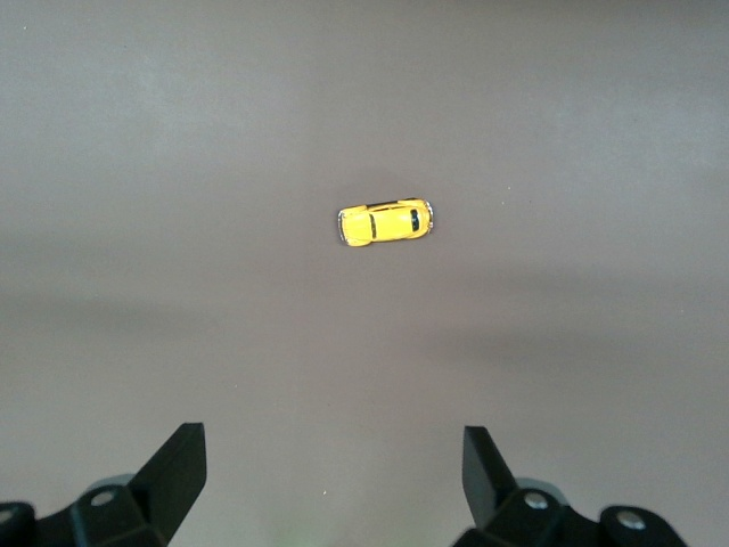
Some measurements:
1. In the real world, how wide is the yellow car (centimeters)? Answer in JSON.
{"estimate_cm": 4.4}
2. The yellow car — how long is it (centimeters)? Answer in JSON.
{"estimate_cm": 11.0}
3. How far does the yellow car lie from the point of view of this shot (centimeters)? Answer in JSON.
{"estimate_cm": 51.3}
